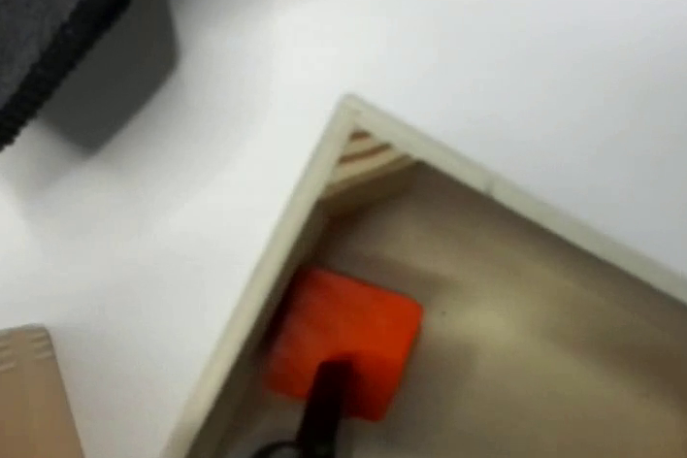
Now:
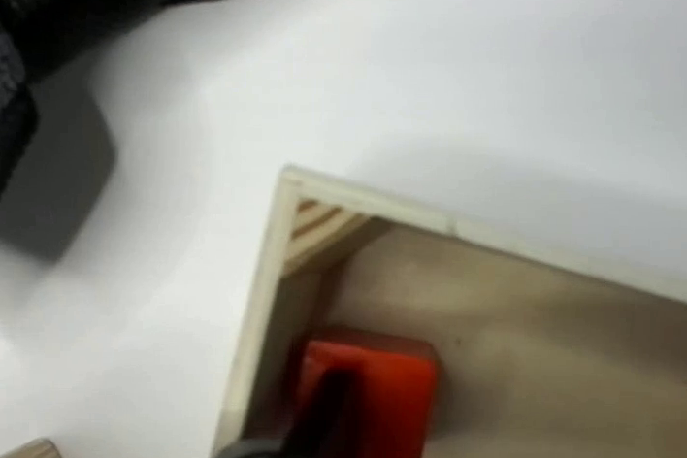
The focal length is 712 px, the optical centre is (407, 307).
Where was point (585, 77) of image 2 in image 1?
[641, 93]
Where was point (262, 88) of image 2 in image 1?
[337, 30]
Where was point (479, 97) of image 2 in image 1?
[540, 88]
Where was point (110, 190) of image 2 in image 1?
[164, 93]
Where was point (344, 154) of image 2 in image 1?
[401, 112]
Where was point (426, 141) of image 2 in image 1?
[481, 117]
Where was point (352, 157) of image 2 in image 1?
[408, 116]
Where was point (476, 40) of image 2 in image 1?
[549, 34]
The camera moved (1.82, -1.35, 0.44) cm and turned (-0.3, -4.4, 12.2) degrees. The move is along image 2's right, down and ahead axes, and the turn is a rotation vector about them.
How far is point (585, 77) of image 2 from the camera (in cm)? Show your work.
In image 1: (641, 93)
Lens distortion: small
Corrected for the turn = (641, 93) rotated by (0.3, 4.4, -12.2) degrees = (650, 31)
Disparity in x = 650 − 585 = 65 px
Pixels from centre = 650 − 407 = 243 px
Depth = (focal length × move right − pixels from centre × move ahead) ÷ disparity = (712 × 1.82 − 243 × 0.44) ÷ 65 = (1295.84 − 106.92) ÷ 65 = 1188.92 ÷ 65 = 18.3 cm
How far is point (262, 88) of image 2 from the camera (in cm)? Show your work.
In image 1: (337, 30)
Lens distortion: small
Corrected for the turn = (337, 30) rotated by (0.3, 4.4, -12.2) degrees = (334, 43)
Disparity in x = 334 − 262 = 72 px
Pixels from centre = 334 − 407 = -73 px
Depth = (focal length × move right − pixels from centre × move ahead) ÷ disparity = (712 × 1.82 − (-73) × 0.44) ÷ 72 = (1295.84 − (-32.12)) ÷ 72 = 1327.96 ÷ 72 = 18.4 cm
